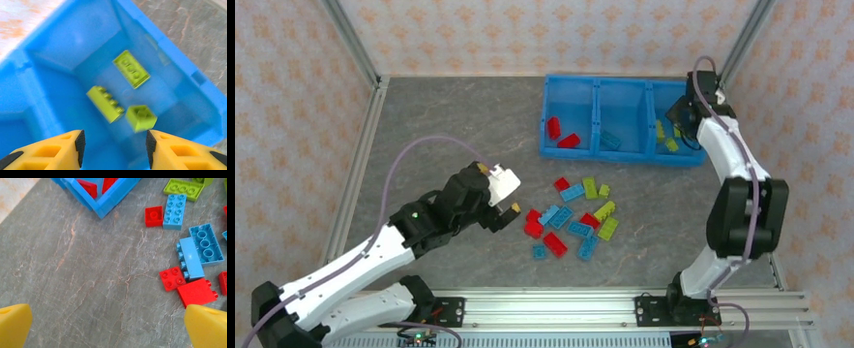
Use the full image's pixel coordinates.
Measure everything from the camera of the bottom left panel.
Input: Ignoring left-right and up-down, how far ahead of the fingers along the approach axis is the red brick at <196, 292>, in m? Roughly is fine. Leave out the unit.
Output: 0.10
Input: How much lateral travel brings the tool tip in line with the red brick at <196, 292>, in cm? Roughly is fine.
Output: right by 12
